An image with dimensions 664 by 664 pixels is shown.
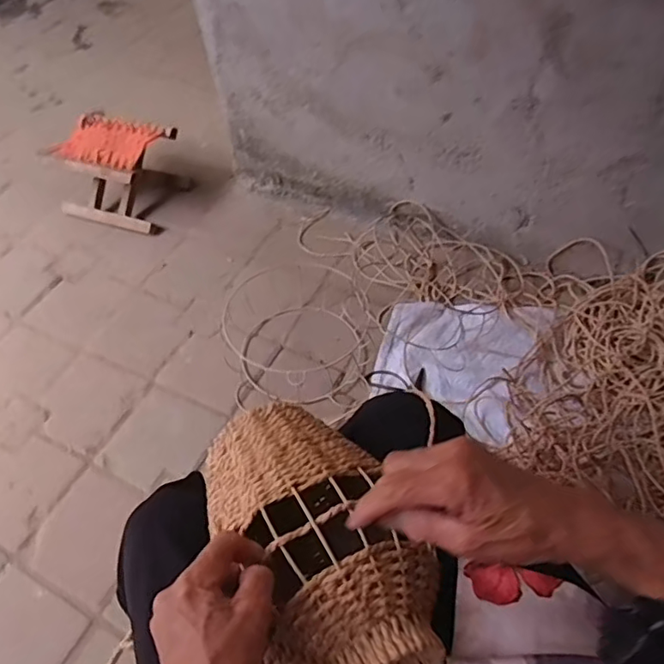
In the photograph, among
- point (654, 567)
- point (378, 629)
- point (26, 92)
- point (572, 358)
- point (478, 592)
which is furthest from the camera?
point (26, 92)

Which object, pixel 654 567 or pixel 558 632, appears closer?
pixel 654 567

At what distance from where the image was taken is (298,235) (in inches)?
58.31

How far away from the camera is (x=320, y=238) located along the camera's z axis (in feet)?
4.816

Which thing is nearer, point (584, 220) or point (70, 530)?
point (70, 530)

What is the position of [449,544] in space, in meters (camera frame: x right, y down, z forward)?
(0.071, 0.131, 0.341)

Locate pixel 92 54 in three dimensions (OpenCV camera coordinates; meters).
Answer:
(-0.905, -1.035, 2.148)

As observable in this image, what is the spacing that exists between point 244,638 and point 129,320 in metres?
1.091

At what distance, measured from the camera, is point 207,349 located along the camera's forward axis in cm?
122.3

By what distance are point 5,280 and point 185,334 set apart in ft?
1.741

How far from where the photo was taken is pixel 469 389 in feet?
3.729

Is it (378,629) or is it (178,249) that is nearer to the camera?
(378,629)

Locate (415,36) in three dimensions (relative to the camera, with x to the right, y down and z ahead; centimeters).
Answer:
(15.2, -54.2, 107.8)

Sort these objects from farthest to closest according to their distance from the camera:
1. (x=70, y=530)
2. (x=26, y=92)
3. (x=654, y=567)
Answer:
(x=26, y=92) > (x=70, y=530) > (x=654, y=567)

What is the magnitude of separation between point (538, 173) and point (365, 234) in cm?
41.4

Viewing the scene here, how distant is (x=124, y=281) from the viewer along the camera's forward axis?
55.15 inches

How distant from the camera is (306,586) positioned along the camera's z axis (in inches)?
14.60

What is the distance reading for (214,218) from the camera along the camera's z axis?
151.8cm

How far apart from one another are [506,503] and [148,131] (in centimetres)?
140.7

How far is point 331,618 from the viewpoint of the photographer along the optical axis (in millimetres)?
366

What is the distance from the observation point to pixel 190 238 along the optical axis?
1.469 metres

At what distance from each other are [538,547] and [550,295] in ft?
3.442

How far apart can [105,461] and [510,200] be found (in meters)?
1.006
